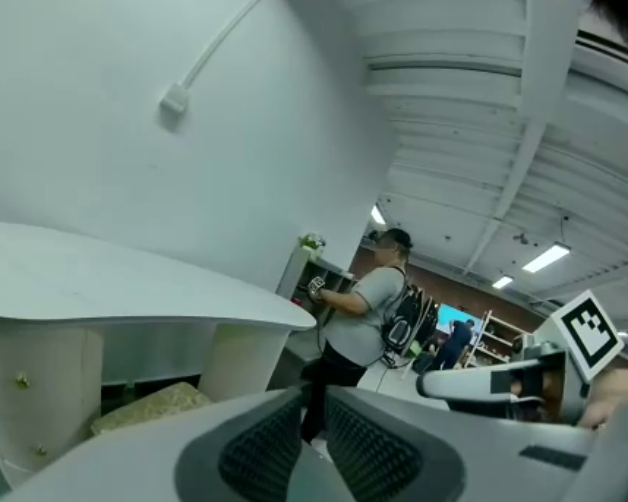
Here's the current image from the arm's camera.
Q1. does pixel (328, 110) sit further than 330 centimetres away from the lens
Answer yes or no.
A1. no

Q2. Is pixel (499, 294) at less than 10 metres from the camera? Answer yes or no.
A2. yes

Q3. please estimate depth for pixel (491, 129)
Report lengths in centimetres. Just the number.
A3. 148.6

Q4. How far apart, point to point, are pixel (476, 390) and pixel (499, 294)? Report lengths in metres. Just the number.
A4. 6.079

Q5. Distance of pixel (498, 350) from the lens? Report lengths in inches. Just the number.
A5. 161.7

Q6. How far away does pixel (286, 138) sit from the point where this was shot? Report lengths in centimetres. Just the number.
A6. 116.0

